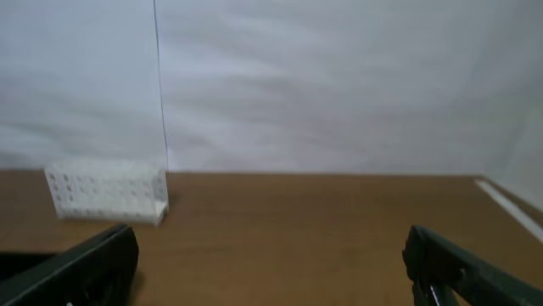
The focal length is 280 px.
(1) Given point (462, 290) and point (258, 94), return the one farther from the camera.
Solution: Point (258, 94)
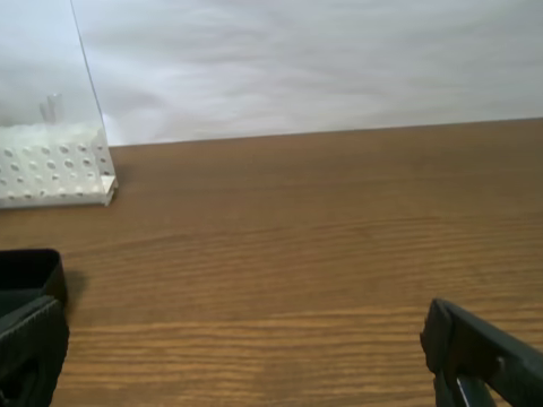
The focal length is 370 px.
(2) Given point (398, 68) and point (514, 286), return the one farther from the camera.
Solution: Point (398, 68)
